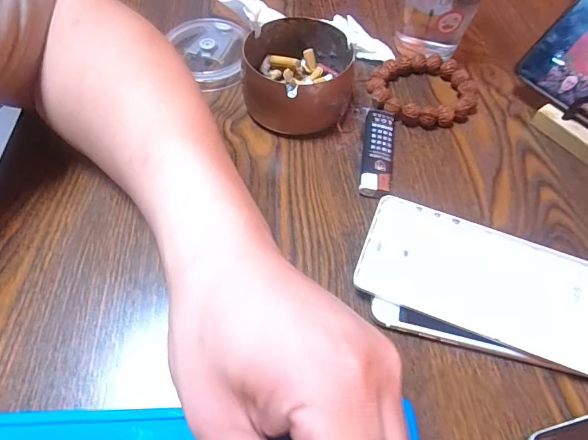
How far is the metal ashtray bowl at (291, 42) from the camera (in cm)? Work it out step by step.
Edge pixels: (298, 17), (298, 136)
Physical span ≈ 9.5 cm
Span in pixels = 136 - 17 = 119 px
Focal length ≈ 400 px
Depth = focal length * physical span / span in pixels = 400 * 9.5 / 119 = 31.9 cm
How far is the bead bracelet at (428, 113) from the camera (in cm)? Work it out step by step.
Edge pixels: (366, 90), (477, 90)
Physical span ≈ 9.4 cm
Span in pixels = 477 - 366 = 111 px
Depth = focal length * physical span / span in pixels = 400 * 9.4 / 111 = 33.9 cm
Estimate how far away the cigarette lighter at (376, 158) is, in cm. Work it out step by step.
Edge pixels: (380, 110), (374, 198)
Physical span ≈ 6.7 cm
Span in pixels = sqrt((380 - 374)^2 + (198 - 110)^2) = 88 px
Depth = focal length * physical span / span in pixels = 400 * 6.7 / 88 = 30.5 cm
